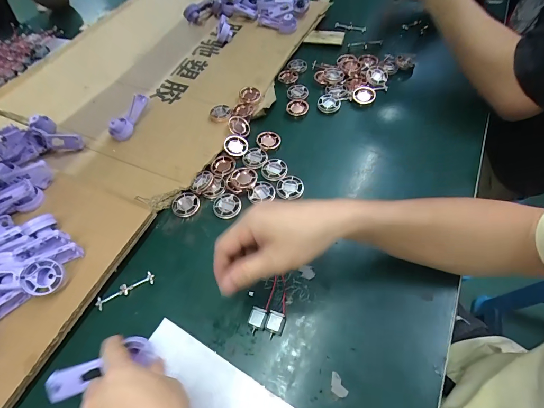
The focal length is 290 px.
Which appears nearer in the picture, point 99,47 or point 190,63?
point 190,63

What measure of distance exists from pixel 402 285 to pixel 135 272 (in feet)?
1.107

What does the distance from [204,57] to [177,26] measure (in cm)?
14.5

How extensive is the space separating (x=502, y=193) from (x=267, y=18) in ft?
2.142

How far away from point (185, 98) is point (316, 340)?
1.553ft

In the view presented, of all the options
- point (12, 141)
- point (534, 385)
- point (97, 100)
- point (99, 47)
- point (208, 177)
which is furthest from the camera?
point (99, 47)

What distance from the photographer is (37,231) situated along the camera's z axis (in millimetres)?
374

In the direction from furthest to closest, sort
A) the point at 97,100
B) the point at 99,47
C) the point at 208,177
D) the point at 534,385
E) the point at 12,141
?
the point at 99,47 → the point at 97,100 → the point at 12,141 → the point at 208,177 → the point at 534,385

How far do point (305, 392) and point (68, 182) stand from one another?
1.444ft

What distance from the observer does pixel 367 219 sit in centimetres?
27.3

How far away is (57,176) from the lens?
1.508 feet

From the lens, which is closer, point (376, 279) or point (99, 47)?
point (376, 279)

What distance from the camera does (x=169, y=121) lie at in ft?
1.751

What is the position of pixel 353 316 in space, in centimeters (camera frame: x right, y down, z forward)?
(9.2, 12.8, 33.6)

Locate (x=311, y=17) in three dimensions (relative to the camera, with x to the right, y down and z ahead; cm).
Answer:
(8.8, -41.8, 66.1)

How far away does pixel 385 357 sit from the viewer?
1.017 feet

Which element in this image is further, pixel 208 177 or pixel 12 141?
pixel 12 141

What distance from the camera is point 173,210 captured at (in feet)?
1.401

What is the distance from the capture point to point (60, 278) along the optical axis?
347 millimetres

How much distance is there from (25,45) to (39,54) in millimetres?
37

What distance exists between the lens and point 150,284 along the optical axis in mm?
373

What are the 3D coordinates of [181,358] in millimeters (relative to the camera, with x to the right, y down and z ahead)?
(-99, 169, 322)

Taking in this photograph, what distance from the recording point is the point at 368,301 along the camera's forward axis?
0.345m
